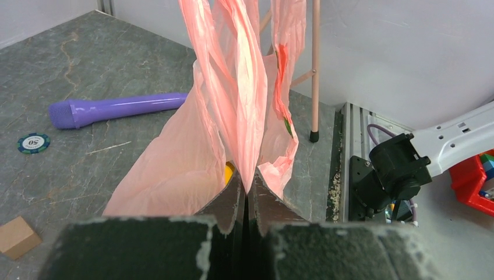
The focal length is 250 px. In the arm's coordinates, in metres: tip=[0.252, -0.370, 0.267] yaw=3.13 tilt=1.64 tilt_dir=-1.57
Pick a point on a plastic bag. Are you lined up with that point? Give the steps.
Plastic bag: at (230, 125)
Spot straight below the gripper: (247, 172)
Error right in the image ≈ -0.016 m
Error up in the image ≈ -0.006 m, ignoring height (the point only appears above the landing spot because of the viewpoint)
Image right, in the arm's axes = (cos(yaw), sin(yaw)) = (cos(3.13), sin(3.13)) = (-1.000, 0.012)
Image up, in the arm's axes = (-sin(yaw), cos(yaw)) = (-0.012, -1.000)
Move = error right · image right + error up · image up = -0.016 · (-1.000, 0.012) + (-0.006) · (-0.012, -1.000) = (0.016, 0.006) m
Target = tip + move = (0.252, -0.370) + (0.016, 0.006) = (0.268, -0.364) m
Length of the move = √(0.016² + 0.006²) = 0.017 m
Lined up (within 0.02 m)? 0.017 < 0.02, so yes
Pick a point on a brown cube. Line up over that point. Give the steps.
Brown cube: at (19, 238)
Spot straight below the gripper: (247, 172)
Error right in the image ≈ -0.215 m
Error up in the image ≈ 0.027 m, ignoring height (the point only appears below the landing spot because of the viewpoint)
Image right, in the arm's axes = (cos(yaw), sin(yaw)) = (cos(3.13), sin(3.13)) = (-1.000, 0.012)
Image up, in the arm's axes = (-sin(yaw), cos(yaw)) = (-0.012, -1.000)
Move = error right · image right + error up · image up = -0.215 · (-1.000, 0.012) + 0.027 · (-0.012, -1.000) = (0.215, -0.030) m
Target = tip + move = (0.252, -0.370) + (0.215, -0.030) = (0.467, -0.400) m
Length of the move = √(0.215² + (-0.030)²) = 0.217 m
Already lined up (within 0.02 m)? 0.217 ≥ 0.02, so no
